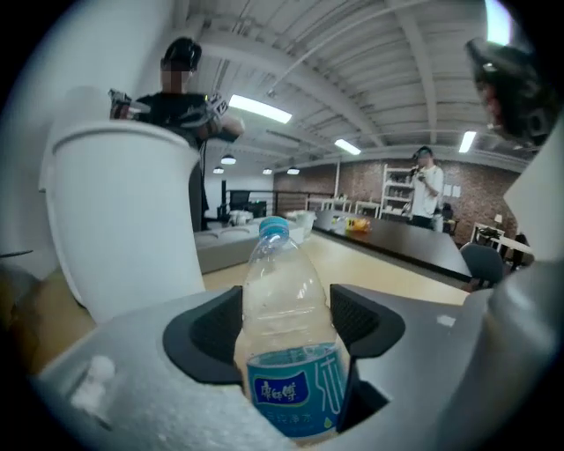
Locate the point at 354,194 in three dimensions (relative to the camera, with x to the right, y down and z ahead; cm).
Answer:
(293.9, -123.1, 500.0)

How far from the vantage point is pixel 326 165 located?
5463 millimetres

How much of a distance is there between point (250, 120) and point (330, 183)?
3.963 meters

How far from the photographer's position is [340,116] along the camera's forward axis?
2816mm

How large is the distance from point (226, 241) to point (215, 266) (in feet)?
0.228

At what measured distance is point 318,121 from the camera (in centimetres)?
322.1

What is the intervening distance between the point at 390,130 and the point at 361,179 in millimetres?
2130

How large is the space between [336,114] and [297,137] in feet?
4.652

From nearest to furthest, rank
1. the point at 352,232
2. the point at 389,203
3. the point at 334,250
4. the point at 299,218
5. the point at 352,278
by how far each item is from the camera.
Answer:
the point at 352,278
the point at 334,250
the point at 299,218
the point at 352,232
the point at 389,203

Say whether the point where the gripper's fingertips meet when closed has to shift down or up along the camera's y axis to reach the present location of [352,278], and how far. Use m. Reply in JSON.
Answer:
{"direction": "down", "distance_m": 0.083}

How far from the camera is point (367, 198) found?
4618mm

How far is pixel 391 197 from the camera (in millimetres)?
3472

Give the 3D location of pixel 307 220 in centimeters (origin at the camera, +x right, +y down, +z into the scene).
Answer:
(9.5, -1.4, 51.8)

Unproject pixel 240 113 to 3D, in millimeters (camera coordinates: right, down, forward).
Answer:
(-1117, -2915, 2804)

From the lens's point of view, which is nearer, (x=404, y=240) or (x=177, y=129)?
(x=177, y=129)

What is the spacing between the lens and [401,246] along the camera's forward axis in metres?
0.482

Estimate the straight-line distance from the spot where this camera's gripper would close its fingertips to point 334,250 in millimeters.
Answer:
388

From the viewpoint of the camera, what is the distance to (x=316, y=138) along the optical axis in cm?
415.2

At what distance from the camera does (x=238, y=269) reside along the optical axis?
13.02 inches

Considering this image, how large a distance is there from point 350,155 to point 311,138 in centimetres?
202.4

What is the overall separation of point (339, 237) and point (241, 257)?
1.658ft

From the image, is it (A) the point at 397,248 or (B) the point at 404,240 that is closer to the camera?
(A) the point at 397,248

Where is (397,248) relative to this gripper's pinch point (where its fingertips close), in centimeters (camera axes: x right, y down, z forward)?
(48.2, 5.2, 34.9)

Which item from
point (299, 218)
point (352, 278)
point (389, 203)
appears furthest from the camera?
point (389, 203)

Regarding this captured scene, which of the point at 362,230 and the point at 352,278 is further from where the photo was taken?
the point at 362,230

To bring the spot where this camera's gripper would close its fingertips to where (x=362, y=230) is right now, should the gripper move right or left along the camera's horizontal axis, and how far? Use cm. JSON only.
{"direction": "right", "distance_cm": 45.0}

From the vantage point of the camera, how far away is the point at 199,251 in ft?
0.895
